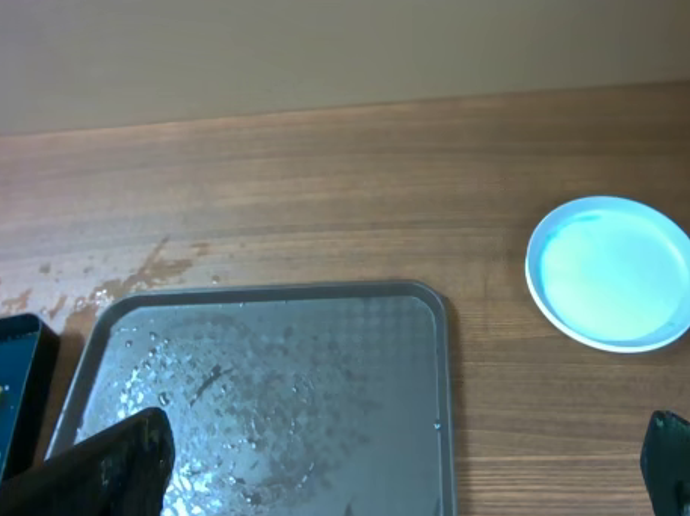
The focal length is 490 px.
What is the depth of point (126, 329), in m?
0.566
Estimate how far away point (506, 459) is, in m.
0.459
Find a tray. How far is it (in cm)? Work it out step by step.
Position in the image: (314, 391)
Opposite edges: (65, 404), (450, 404)
Apparent size = 450 - 65 = 385 px
Physical size: about 40.3 cm
Distance from the camera = focal length * physical size / apparent size = 490 * 40.3 / 385 = 51.3 cm
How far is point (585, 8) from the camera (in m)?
0.613
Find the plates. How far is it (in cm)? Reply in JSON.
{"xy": [616, 275], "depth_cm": 54.8}
